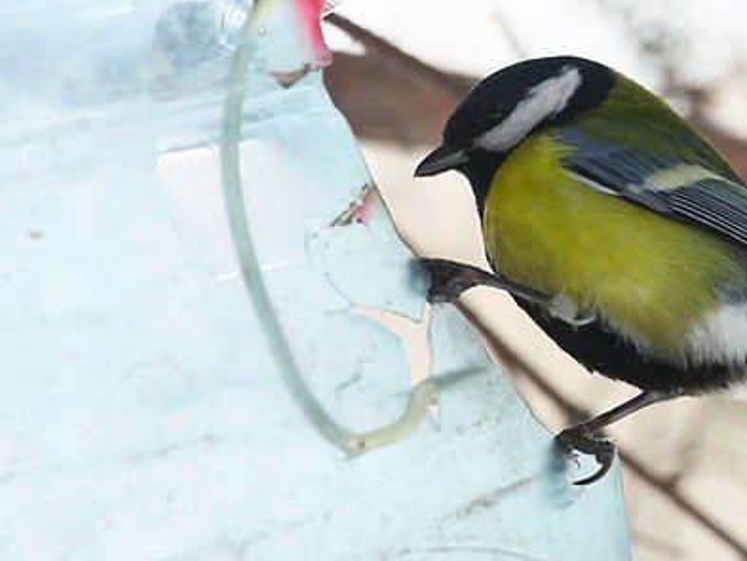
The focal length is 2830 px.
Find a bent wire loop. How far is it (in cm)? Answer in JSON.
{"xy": [251, 255], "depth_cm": 42.5}
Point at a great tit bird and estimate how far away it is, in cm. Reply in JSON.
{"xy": [671, 257], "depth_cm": 55.1}
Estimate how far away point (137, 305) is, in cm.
42.8
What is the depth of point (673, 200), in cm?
55.3
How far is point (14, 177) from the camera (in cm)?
43.7
